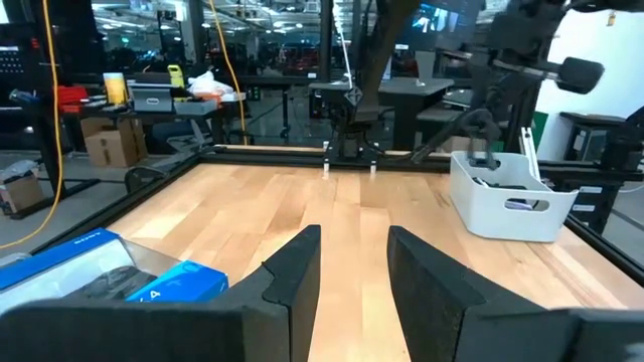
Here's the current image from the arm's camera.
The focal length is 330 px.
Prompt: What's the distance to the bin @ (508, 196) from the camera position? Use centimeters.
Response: 44.7 cm

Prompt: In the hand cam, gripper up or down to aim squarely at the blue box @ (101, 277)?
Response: Down

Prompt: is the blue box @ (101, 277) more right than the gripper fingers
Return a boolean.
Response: False

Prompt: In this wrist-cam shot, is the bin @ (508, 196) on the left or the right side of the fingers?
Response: Right

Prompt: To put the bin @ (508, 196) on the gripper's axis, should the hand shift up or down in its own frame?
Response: Down

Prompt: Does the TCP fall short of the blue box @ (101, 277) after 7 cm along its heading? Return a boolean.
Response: True

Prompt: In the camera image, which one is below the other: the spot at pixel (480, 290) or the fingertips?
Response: The spot at pixel (480, 290)

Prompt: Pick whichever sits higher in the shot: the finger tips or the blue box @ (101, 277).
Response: The finger tips

